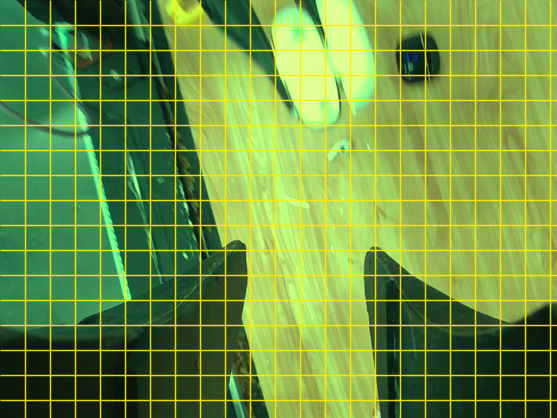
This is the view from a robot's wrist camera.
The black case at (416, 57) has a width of 4.6 cm.
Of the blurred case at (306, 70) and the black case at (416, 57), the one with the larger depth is the black case.
